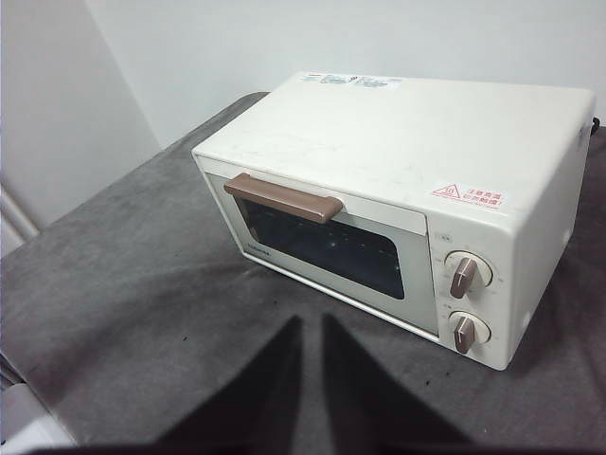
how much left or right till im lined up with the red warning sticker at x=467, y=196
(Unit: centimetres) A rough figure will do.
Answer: Just about 12cm to the right.
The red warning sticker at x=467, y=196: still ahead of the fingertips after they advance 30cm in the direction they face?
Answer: No
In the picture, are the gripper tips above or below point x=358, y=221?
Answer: The gripper tips appear below point x=358, y=221 in the picture.
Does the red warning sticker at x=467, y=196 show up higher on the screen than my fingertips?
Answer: Yes.
